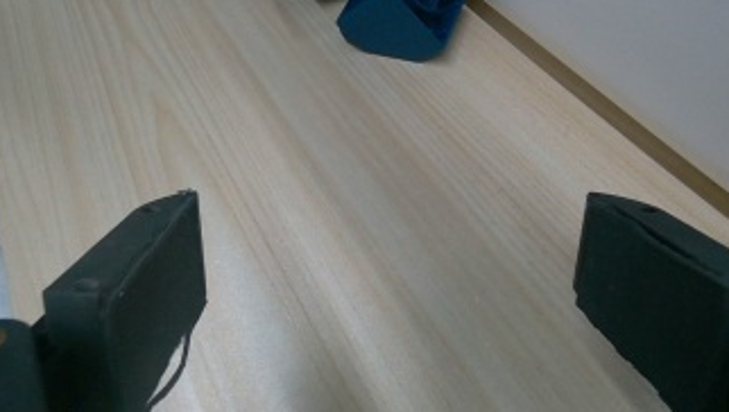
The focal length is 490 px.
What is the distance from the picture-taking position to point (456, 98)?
0.570ft

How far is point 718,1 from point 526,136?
63 millimetres

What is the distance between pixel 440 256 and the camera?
14.5 cm

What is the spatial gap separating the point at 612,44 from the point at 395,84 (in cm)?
7.1

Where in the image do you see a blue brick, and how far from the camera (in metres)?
(401, 5), 0.165 metres

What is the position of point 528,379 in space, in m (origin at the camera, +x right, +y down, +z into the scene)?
(0.041, 0.043, 0.126)

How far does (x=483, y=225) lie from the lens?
0.486ft

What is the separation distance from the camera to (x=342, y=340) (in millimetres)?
135

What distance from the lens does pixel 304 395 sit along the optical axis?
129mm

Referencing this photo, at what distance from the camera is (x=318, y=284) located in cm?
14.4

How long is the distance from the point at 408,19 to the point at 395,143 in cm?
4.4

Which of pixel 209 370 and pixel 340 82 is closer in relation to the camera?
pixel 209 370

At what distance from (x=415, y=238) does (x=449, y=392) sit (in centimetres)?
4.4

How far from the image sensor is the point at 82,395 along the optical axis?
6.5cm

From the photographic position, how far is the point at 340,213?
0.509 feet

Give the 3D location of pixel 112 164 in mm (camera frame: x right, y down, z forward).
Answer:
(-92, -15, 175)

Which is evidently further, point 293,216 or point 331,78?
point 331,78

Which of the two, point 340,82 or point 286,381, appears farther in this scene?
point 340,82
